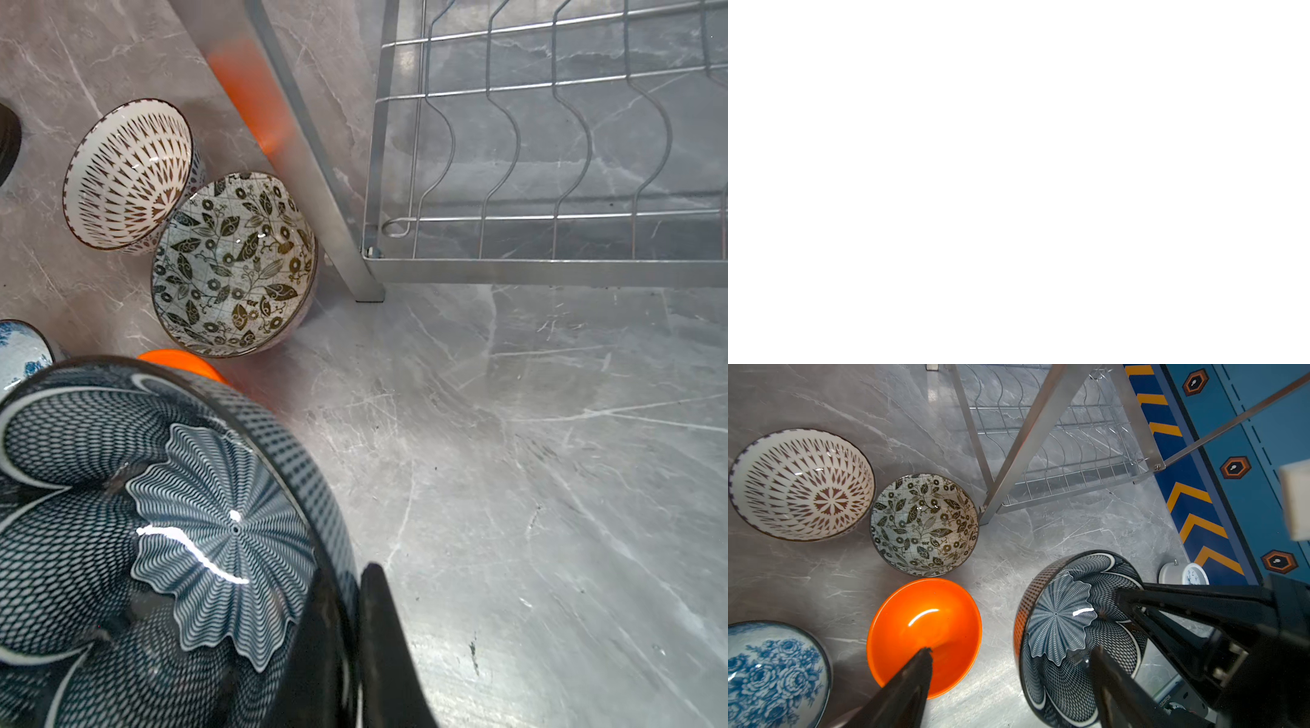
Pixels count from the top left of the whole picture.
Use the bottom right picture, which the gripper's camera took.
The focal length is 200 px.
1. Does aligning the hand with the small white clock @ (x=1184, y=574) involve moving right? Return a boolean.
True
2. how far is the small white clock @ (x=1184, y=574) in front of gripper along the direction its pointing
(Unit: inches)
10.3 in ahead.
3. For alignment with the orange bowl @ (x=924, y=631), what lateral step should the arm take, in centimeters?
Roughly 10.7 cm to the left.
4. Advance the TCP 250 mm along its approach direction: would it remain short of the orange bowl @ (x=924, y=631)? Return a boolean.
False
